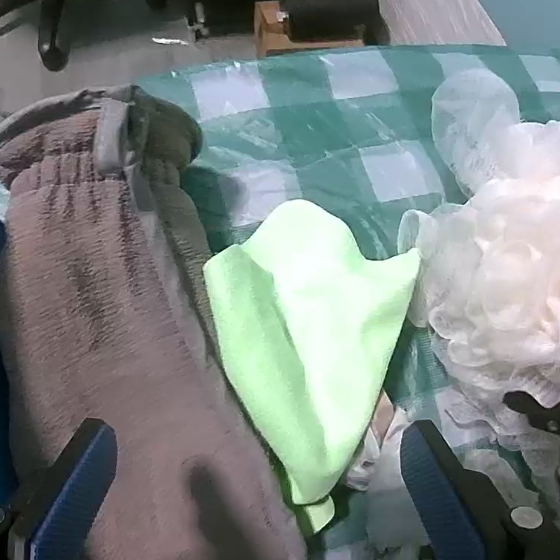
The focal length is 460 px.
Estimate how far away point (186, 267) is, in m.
0.162
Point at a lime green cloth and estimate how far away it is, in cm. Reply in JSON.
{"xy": [311, 323], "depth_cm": 17.1}
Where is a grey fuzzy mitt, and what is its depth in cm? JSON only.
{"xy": [118, 338], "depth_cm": 15.5}
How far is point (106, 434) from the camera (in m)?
0.104
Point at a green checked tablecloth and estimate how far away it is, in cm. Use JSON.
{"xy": [333, 115], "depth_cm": 21.3}
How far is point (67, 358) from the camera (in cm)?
14.7
